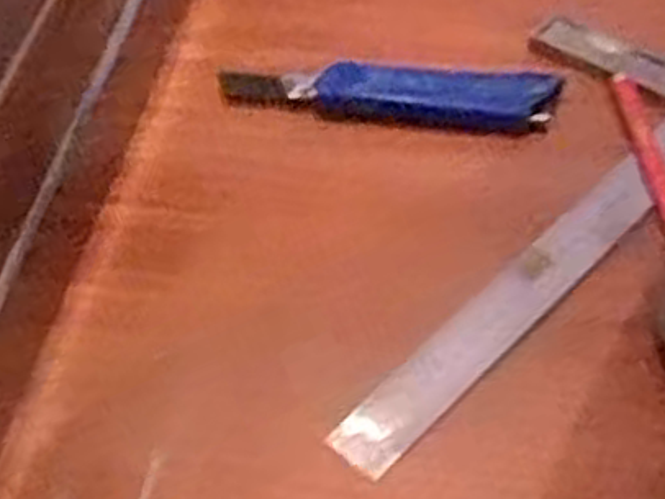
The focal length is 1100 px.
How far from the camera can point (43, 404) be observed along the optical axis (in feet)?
1.52

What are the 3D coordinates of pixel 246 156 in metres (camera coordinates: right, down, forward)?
(-0.045, -0.049, 0.571)

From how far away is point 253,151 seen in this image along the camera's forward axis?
573mm

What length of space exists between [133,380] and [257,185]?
0.441 ft

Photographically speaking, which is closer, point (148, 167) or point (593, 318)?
point (593, 318)

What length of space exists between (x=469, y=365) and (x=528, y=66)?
0.705ft

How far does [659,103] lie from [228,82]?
0.751 ft

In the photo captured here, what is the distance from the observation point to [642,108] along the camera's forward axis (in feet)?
1.91

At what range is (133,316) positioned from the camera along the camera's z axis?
0.49m

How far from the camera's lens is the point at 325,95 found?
0.59 meters

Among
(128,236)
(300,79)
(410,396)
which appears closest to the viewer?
(410,396)

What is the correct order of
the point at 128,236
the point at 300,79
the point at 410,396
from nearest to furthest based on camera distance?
the point at 410,396, the point at 128,236, the point at 300,79

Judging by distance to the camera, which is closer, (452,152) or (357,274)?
(357,274)

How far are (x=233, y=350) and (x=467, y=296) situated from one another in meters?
0.11

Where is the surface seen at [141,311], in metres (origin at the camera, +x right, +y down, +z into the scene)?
(-0.086, 0.028, 0.494)

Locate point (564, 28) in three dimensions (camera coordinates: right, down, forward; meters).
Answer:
(0.129, -0.123, 0.627)

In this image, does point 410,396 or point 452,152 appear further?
point 452,152

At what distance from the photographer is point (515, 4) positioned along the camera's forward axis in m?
0.66

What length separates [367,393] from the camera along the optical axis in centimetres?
46.2

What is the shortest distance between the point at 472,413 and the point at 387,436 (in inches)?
1.47

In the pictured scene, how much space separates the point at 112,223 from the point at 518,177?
0.20 meters

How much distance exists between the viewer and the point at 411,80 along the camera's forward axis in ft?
1.93

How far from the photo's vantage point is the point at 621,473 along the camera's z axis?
438 millimetres
